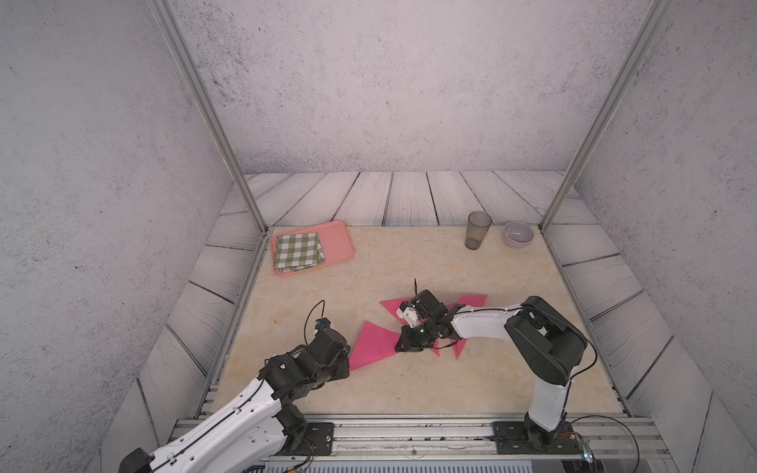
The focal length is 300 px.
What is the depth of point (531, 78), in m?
0.854
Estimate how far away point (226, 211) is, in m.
1.010
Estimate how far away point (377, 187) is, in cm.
113.5
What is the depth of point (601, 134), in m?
0.941
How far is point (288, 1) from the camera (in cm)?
72.2
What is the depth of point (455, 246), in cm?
117.3
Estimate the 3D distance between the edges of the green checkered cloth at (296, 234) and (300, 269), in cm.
15.8
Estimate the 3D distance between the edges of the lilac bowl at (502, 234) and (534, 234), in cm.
11.8
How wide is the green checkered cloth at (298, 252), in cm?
18.2
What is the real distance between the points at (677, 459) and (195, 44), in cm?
158.7
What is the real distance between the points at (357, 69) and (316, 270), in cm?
66.4
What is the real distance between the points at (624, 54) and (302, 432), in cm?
125.5
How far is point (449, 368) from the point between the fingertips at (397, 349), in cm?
16.1
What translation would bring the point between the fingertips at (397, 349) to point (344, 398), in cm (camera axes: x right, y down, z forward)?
-14.7, 10.5, -8.5
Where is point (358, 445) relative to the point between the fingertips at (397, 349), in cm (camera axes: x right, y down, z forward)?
-10.2, 18.2, -16.2
